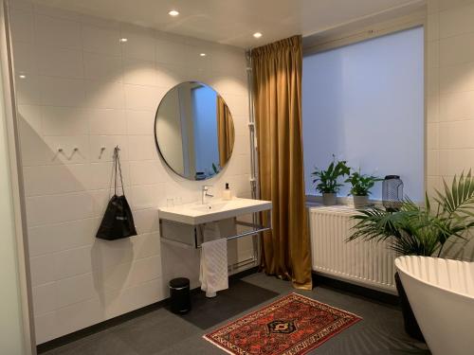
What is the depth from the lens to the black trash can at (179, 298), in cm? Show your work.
Opposite edges: (179, 277), (180, 314)
True size across the view ~ 31.9 cm
Size in pixels = sqrt((180 - 179)**2 + (314 - 277)**2) = 37 px
Focal length ~ 370 px
Distance from the camera = focal length * true size / size in pixels = 370 * 31.9 / 37 = 319.0 cm
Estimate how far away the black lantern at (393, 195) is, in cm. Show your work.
Opposite edges: (392, 174), (392, 211)
True size across the view ~ 31.9 cm
Size in pixels = 211 - 174 = 37 px
Distance from the camera = focal length * true size / size in pixels = 370 * 31.9 / 37 = 319.0 cm
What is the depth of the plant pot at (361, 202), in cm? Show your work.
Opposite edges: (353, 201), (368, 201)
True size across the view ~ 14.5 cm
Size in pixels = 368 - 353 = 15 px
Distance from the camera = focal length * true size / size in pixels = 370 * 14.5 / 15 = 357.7 cm
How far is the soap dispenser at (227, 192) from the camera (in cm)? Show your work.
Opposite edges: (227, 182), (227, 200)
True size across the view ~ 17.8 cm
Size in pixels = 200 - 182 = 18 px
Distance from the camera = focal length * true size / size in pixels = 370 * 17.8 / 18 = 365.9 cm
